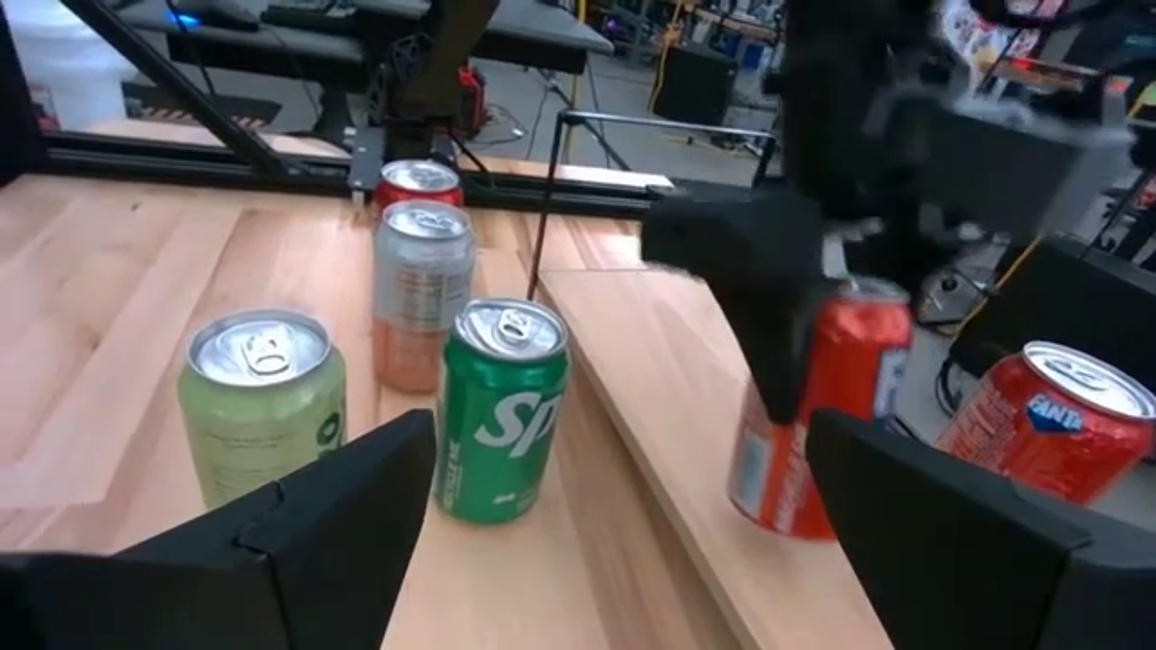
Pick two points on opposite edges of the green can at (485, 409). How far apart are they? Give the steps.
Real size ≈ 6.3 cm
Edge pixels: (437, 402), (557, 420)
Size in the image = √((557 - 437)² + (420 - 402)²) = 121 px
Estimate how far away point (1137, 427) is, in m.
0.241
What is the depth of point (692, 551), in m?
0.306
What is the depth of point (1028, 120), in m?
0.193
